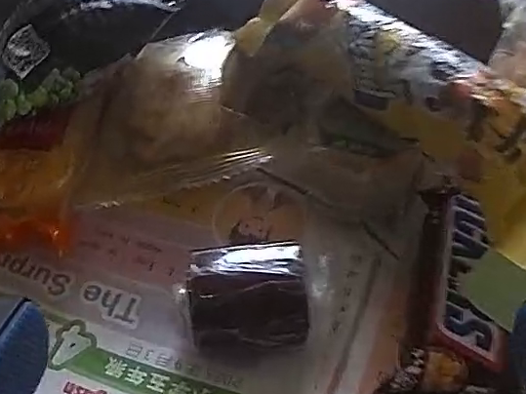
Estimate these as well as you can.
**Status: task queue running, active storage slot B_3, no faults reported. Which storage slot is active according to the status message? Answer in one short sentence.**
The active storage slot is B_3.

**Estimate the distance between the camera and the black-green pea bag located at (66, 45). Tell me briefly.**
Roughly 167 millimeters.

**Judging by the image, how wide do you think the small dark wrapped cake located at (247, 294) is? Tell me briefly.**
29 millimeters wide.

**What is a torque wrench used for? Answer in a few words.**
Tightening bolts to a set torque

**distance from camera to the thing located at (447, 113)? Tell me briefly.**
The thing located at (447, 113) sits about 133 millimeters away.

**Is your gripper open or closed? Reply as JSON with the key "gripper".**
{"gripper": "open"}

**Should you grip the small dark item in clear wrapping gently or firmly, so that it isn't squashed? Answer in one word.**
Gently

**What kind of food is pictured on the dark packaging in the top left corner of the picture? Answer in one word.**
Peas

